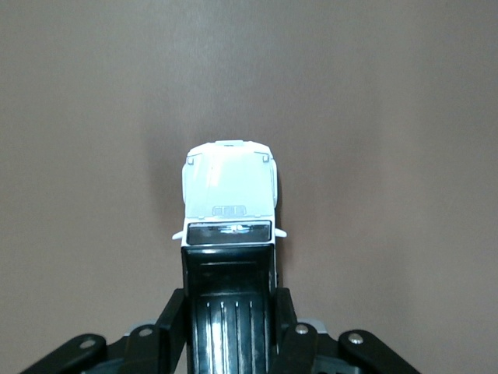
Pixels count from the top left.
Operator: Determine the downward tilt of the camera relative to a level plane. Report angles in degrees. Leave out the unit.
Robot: 88
